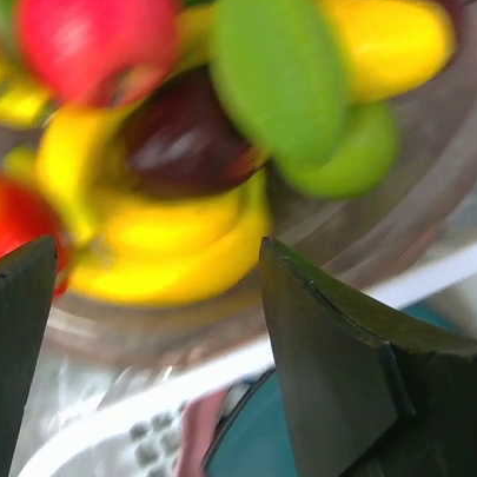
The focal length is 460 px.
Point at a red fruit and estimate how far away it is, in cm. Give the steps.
Pixel: (98, 6)
Opposite edges: (15, 22), (176, 22)
Apparent size = 176 - 15 = 161 px
Real size ≈ 7.2 cm
Depth = focal length · real size / apparent size = 460 · 7.2 / 161 = 20.6 cm
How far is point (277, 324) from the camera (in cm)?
12.6
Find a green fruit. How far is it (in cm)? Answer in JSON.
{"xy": [278, 71], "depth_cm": 21.1}
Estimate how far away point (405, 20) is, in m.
0.228
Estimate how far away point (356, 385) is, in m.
0.072
